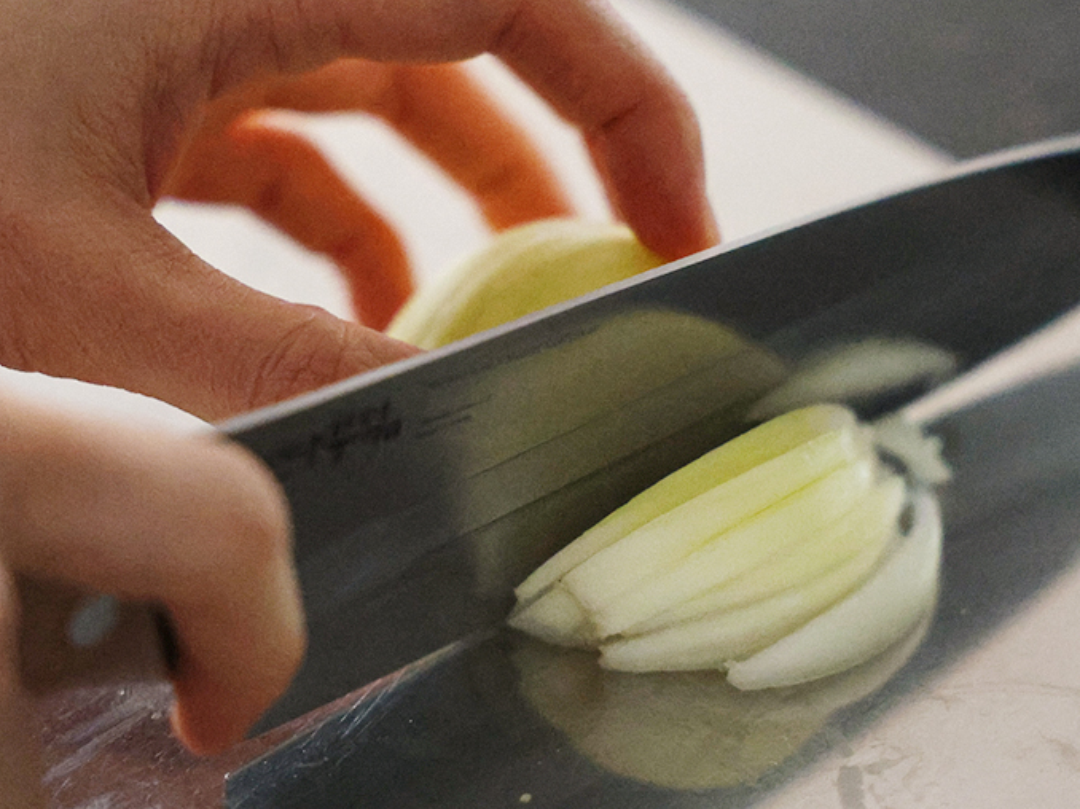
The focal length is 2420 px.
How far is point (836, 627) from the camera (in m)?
0.311
